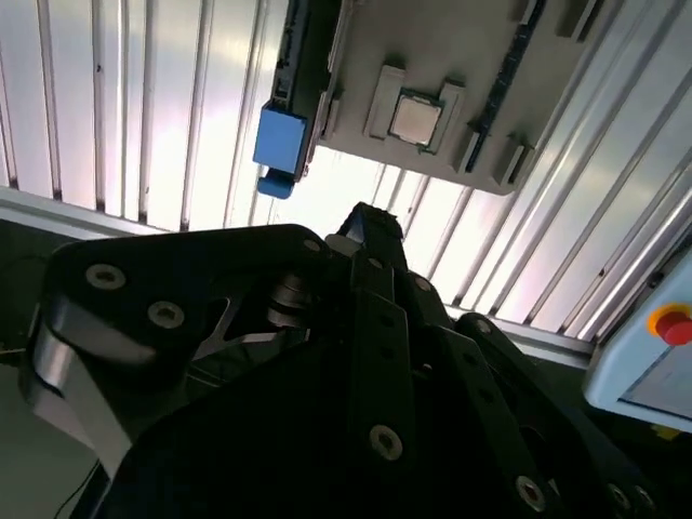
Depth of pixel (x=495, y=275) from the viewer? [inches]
16.6
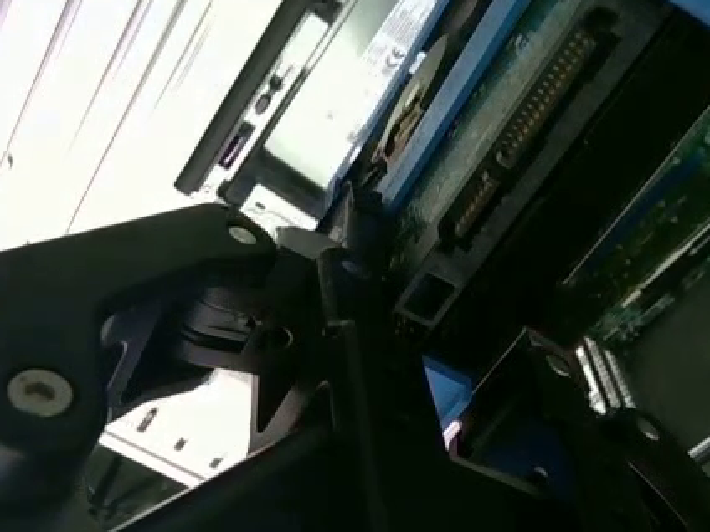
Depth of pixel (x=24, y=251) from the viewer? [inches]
3.3
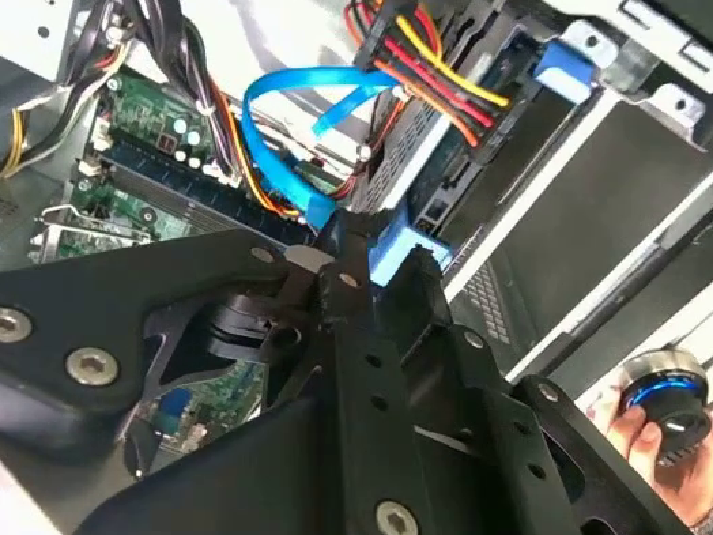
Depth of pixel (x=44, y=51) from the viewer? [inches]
6.3
